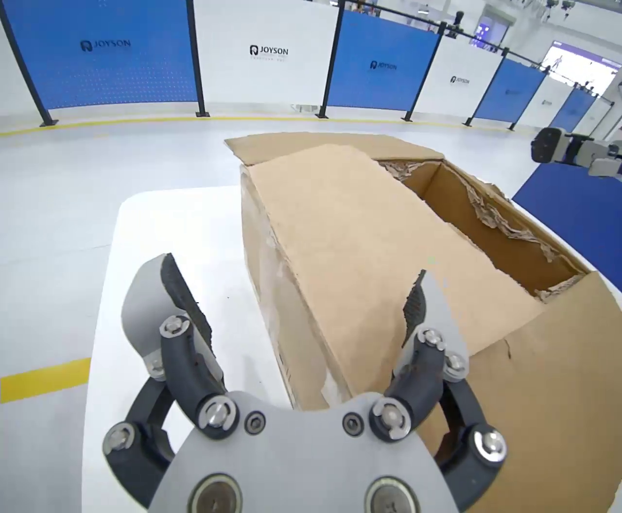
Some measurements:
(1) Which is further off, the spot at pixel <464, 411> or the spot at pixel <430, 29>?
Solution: The spot at pixel <430, 29>.
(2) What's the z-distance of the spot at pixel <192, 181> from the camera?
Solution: Approx. 1.623 m.
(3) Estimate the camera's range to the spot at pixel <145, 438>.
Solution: Approx. 0.063 m.
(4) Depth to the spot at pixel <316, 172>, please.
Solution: Approx. 0.221 m.
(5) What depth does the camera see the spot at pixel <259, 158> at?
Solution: Approx. 0.246 m.
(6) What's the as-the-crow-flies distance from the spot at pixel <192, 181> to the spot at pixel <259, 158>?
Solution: Approx. 1.623 m.
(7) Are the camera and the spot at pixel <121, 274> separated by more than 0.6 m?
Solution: Nope.
